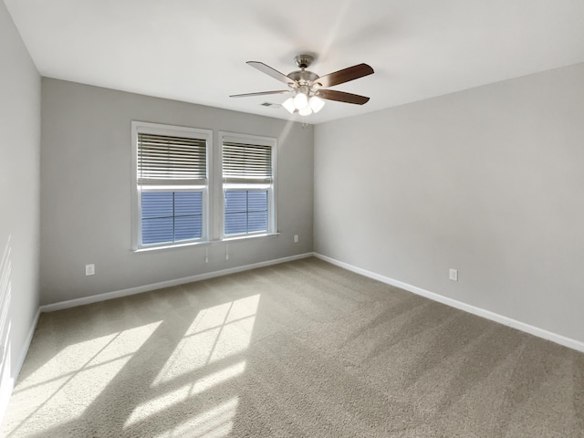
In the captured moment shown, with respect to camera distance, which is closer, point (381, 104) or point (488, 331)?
point (488, 331)

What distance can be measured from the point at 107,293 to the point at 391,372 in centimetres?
315

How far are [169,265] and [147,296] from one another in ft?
1.53

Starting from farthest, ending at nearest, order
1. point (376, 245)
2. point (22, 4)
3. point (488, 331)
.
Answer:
1. point (376, 245)
2. point (488, 331)
3. point (22, 4)

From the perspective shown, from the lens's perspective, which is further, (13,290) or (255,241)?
(255,241)

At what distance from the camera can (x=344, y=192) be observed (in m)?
4.66

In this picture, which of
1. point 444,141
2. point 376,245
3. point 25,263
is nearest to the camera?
point 25,263

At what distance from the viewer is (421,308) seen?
326 centimetres

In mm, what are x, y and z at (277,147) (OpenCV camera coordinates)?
(-227, -1152, 4734)

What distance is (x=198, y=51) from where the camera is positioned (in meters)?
2.34

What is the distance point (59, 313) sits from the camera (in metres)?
3.06

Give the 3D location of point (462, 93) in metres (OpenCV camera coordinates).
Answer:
(1.83, -1.35, 3.16)

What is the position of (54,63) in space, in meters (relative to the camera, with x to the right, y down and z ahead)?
(-2.11, -1.38, 2.61)

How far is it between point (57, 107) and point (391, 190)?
12.9 ft

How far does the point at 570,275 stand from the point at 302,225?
344 centimetres

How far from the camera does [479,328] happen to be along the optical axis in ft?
9.25

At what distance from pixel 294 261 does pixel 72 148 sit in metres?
3.37

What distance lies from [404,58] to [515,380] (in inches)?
101

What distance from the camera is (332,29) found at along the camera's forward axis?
1997 mm

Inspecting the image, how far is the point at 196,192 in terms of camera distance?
4020 mm

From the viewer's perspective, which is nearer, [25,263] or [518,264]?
[25,263]

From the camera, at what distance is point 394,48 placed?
2271 millimetres

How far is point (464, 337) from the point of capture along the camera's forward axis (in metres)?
2.66
